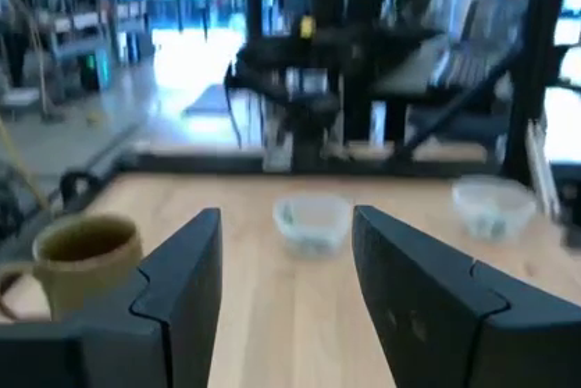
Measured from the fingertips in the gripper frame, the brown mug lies 7 inches left, 9 inches down and 13 inches forward.
